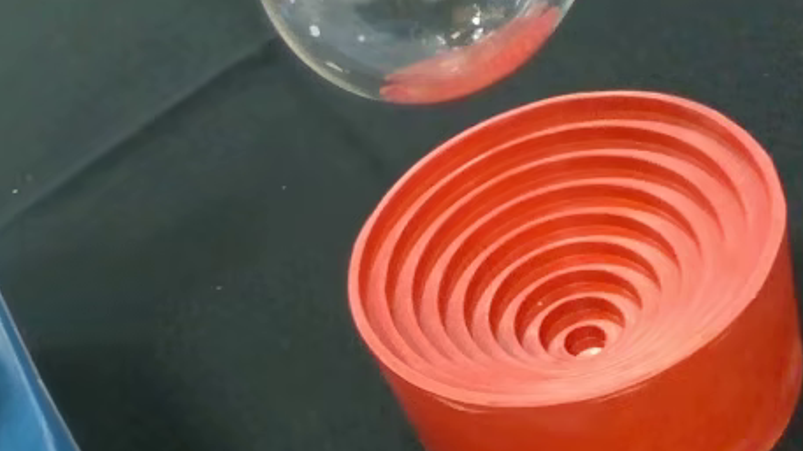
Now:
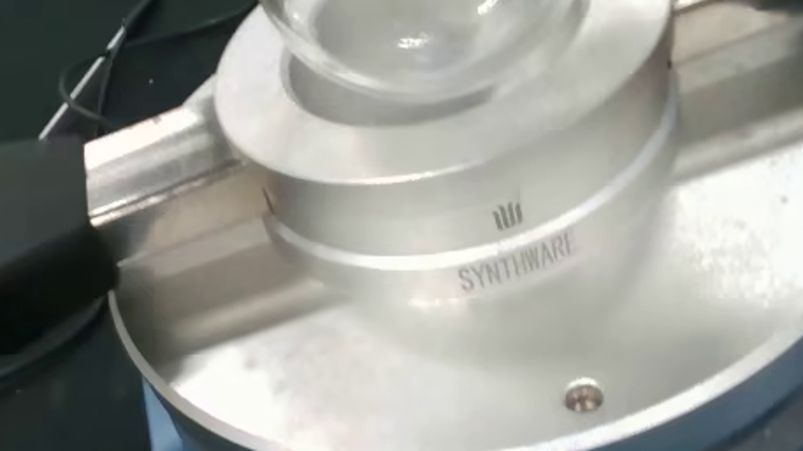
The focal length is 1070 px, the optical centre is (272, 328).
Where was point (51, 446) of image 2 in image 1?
out of view
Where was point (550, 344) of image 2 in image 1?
out of view
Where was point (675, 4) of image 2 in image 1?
out of view
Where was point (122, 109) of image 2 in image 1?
out of view
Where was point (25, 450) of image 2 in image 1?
out of view
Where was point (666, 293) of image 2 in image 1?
out of view
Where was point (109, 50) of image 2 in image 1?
out of view
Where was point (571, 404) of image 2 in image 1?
out of view
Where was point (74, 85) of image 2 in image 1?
out of view
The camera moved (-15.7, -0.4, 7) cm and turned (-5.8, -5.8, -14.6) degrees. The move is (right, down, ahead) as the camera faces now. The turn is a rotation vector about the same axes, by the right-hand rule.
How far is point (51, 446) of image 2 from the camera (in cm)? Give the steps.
In image 1: out of view, so can't triangulate
Depth by eye ~ 31.2 cm
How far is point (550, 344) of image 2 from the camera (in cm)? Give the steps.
In image 1: out of view, so can't triangulate
Depth by eye ~ 16.5 cm
